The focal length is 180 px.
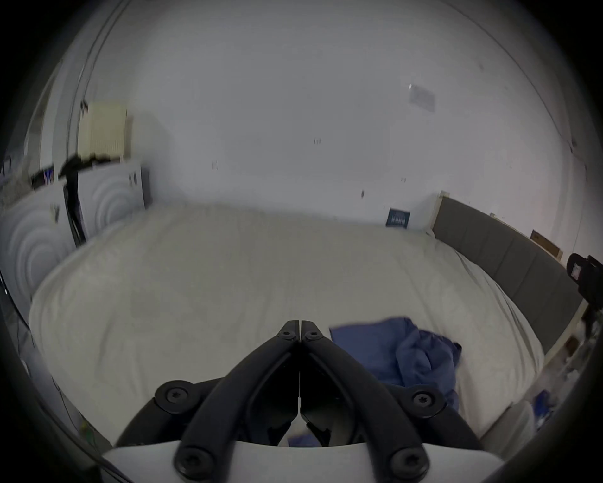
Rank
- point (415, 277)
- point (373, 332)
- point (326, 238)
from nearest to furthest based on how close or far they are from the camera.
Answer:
point (373, 332) < point (415, 277) < point (326, 238)

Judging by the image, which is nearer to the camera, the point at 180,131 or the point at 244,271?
the point at 244,271

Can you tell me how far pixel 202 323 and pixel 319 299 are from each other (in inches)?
11.32

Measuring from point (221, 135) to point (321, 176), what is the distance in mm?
697

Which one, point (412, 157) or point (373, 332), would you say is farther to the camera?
point (412, 157)

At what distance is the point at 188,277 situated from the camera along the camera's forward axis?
1.426ft

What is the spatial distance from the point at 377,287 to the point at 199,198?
1.22 metres

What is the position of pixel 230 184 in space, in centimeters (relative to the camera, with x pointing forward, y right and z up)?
(108.5, -46.3, 37.3)

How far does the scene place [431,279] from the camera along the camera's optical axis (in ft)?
1.86

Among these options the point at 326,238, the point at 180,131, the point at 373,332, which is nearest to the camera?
the point at 373,332

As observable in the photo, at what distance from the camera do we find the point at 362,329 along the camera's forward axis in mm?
369

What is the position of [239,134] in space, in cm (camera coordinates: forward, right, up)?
(94.9, -38.1, 66.3)

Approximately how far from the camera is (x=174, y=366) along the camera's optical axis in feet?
0.72

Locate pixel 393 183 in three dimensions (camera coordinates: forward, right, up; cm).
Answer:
(106.1, 61.3, 38.7)

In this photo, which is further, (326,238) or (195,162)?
(195,162)

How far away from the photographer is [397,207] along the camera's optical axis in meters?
1.13

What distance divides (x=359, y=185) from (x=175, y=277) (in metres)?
1.08

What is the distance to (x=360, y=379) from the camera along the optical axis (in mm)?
52

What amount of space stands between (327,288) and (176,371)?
0.42 m

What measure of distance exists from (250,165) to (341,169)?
0.56 meters

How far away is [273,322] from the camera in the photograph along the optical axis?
1.189 feet

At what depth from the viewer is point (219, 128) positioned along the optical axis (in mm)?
926

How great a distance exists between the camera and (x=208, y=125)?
91.0cm
